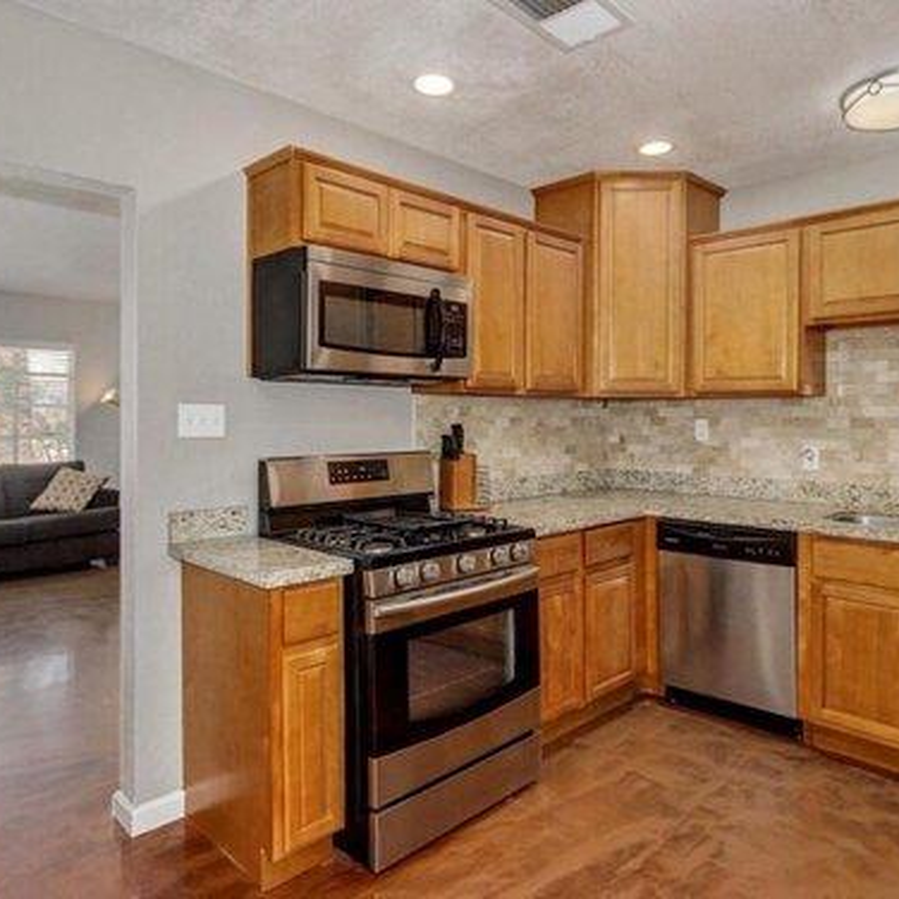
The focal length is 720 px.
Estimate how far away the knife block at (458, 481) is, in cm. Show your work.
Edge pixels: (461, 453), (460, 511)
Physical size ≈ 26.4 cm
Size in pixels = √((461 - 460)² + (511 - 453)²) = 58 px
Depth = focal length · physical size / size in pixels = 720 · 26.4 / 58 = 327.7 cm
